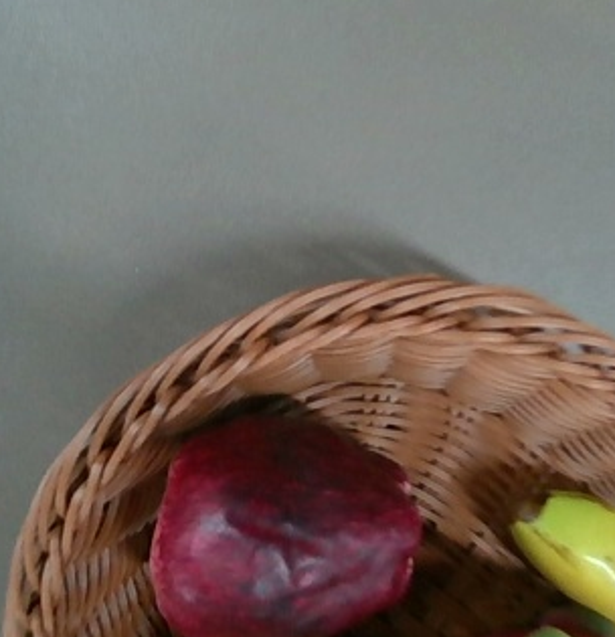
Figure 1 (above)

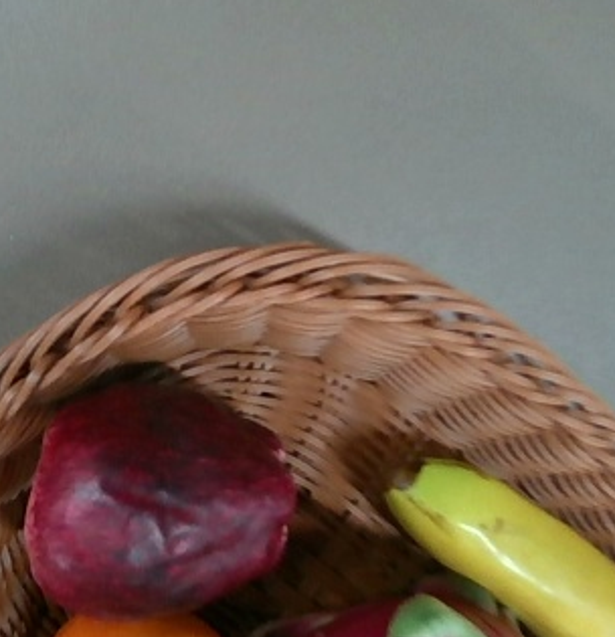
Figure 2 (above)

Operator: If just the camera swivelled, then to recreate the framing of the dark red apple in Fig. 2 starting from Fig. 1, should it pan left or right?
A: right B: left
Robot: A
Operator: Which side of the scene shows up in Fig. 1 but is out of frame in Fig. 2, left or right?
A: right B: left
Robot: B
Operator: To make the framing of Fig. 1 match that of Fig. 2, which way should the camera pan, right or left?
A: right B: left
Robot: A
